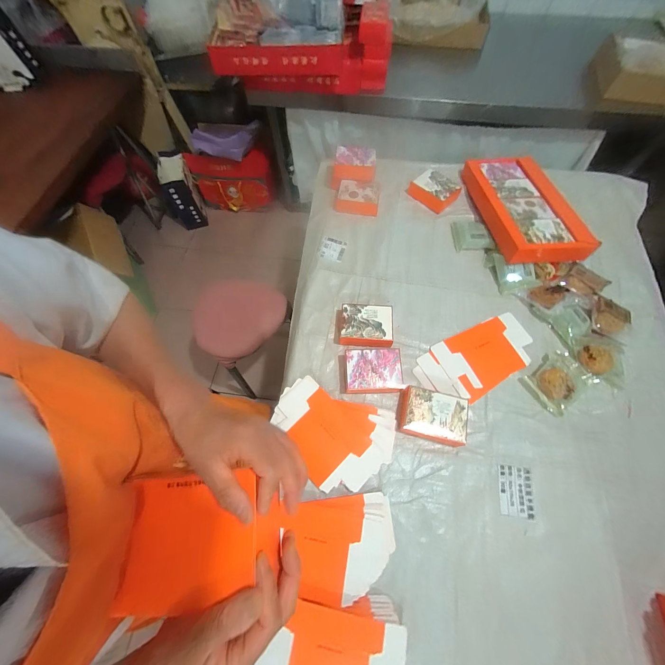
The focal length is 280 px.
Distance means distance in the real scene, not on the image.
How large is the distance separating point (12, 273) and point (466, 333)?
78.8cm

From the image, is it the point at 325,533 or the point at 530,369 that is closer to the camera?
the point at 325,533

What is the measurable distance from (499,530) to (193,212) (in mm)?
2004

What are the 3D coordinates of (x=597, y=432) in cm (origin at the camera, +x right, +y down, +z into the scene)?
(59.8, 22.5, 63.7)

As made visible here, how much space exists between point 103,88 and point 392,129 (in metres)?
1.476

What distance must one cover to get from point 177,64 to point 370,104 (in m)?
1.042

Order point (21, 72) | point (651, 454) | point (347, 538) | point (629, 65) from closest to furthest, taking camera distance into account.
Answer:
point (347, 538) → point (651, 454) → point (629, 65) → point (21, 72)

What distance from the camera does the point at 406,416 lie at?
2.027 feet

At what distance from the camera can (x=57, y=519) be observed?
7.06 inches

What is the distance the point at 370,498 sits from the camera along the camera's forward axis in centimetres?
58.2

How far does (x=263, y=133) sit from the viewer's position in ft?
4.779

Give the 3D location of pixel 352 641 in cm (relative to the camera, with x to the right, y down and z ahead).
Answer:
(3.4, 52.4, 47.9)

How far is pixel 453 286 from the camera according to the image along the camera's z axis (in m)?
0.808

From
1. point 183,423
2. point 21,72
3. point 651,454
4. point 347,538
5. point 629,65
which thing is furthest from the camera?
point 21,72

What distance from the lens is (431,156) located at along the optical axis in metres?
1.424

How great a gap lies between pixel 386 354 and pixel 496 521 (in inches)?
15.77

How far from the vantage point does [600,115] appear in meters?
1.169

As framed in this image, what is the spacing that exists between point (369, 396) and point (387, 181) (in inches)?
30.52

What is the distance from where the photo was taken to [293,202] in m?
1.809

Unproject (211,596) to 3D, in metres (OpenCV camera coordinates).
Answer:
(-0.091, 0.199, 0.213)

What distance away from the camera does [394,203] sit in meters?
0.960

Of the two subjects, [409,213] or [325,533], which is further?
[409,213]
